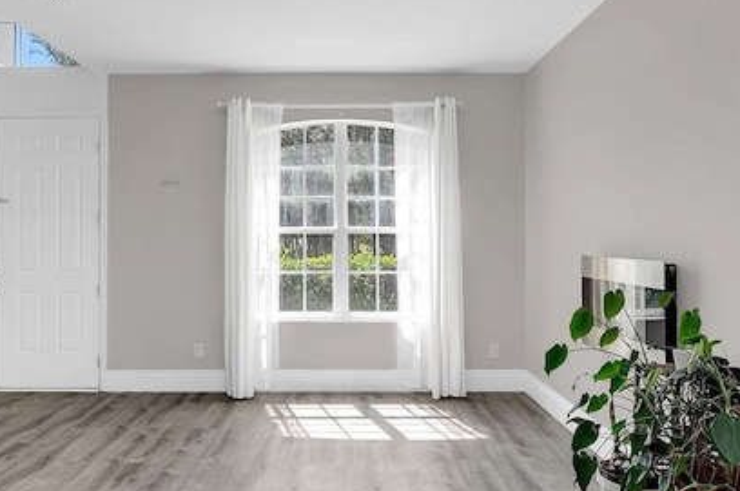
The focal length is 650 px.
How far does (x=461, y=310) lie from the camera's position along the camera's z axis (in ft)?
17.9

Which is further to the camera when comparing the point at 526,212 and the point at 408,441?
the point at 526,212

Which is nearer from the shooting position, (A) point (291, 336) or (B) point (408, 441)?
(B) point (408, 441)

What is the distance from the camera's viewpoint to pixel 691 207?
2.98 m

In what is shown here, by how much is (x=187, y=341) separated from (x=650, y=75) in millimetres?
4020

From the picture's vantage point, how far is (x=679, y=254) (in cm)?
310

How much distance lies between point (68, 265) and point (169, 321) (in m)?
1.00

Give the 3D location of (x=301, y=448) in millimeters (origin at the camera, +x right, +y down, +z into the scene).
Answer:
(-430, 1269, 4098)

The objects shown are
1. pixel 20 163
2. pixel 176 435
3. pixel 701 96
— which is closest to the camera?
pixel 701 96

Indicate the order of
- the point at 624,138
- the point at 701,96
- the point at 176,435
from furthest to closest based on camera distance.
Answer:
the point at 176,435
the point at 624,138
the point at 701,96

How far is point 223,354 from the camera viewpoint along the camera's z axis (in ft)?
18.0

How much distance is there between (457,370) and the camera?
17.8 feet

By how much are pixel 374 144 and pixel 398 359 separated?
1853 millimetres

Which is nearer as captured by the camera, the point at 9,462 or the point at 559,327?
the point at 9,462

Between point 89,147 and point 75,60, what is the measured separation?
0.74m

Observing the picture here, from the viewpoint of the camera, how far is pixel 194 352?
5.49 meters

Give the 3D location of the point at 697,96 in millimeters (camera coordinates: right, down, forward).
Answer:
(1429, -653, 2921)

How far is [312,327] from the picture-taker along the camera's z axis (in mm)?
5581

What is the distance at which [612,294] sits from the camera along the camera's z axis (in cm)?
231

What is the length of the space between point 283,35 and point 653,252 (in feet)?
8.88

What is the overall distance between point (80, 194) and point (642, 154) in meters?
4.39

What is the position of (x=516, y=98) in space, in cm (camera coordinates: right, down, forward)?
(123, -125, 560)

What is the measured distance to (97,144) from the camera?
18.0 ft
